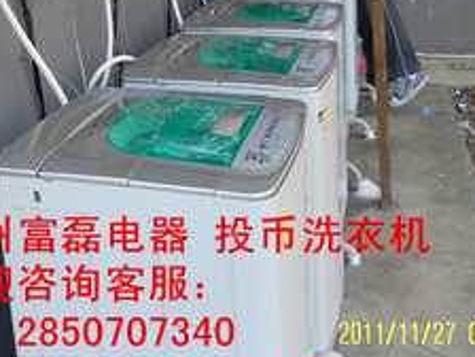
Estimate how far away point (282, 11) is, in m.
2.696
